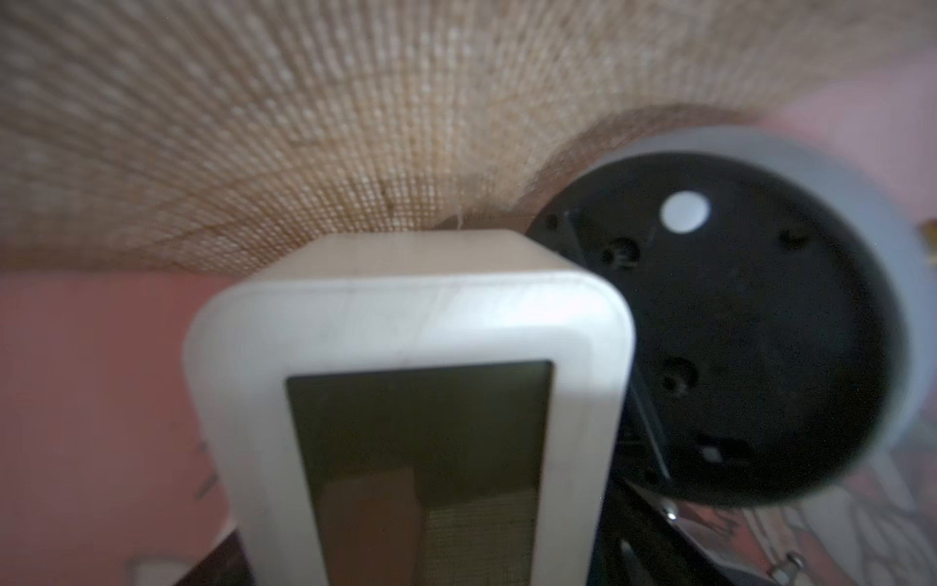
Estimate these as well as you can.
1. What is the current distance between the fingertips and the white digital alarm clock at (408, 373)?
59mm.
